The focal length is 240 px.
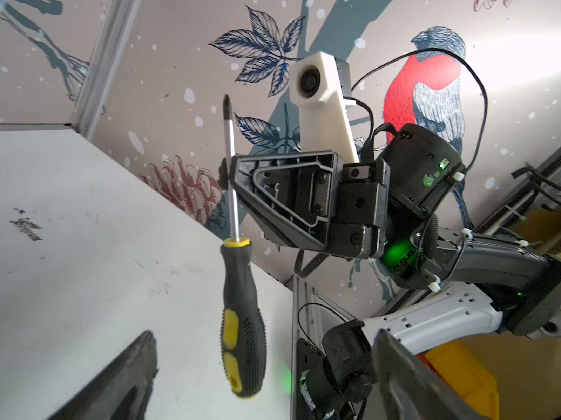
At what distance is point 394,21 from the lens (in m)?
0.502

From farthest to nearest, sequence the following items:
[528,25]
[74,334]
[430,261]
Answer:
[528,25] → [74,334] → [430,261]

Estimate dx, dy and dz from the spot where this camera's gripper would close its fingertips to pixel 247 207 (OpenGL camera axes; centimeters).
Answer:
(-1.2, 5.1, -4.6)

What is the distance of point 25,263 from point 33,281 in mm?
30

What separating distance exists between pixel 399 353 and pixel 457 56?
642mm

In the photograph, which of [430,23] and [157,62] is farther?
[157,62]

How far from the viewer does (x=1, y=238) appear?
290mm

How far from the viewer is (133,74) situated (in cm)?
57.5

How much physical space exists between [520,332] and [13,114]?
38.36 inches

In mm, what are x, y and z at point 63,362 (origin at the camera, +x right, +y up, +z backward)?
(-243, -159, -248)

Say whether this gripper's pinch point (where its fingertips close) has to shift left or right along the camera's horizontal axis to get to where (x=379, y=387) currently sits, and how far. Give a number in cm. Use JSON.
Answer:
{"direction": "right", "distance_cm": 4.5}

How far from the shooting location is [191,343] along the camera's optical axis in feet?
1.189

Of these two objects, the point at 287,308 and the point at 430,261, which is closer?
the point at 430,261

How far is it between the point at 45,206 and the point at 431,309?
64.4cm

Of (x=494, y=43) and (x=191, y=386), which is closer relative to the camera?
(x=191, y=386)

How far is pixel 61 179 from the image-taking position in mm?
423

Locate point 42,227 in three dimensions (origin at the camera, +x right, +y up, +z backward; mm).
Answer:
(-367, -25, -337)

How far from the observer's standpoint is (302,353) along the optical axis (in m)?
0.486

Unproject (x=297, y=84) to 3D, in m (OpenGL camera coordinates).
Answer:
(0.013, 0.096, -0.193)

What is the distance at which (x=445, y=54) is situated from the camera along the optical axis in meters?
0.517

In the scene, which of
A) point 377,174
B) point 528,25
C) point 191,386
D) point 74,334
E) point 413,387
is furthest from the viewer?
point 528,25

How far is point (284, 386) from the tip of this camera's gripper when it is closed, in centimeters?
39.9

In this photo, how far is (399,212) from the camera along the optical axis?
0.251 m

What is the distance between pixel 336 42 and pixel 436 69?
0.723ft

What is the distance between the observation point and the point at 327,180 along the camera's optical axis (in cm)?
16.4

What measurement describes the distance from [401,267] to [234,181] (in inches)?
8.01

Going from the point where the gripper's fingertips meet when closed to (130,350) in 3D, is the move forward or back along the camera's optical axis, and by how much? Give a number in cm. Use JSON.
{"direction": "back", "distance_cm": 1.7}
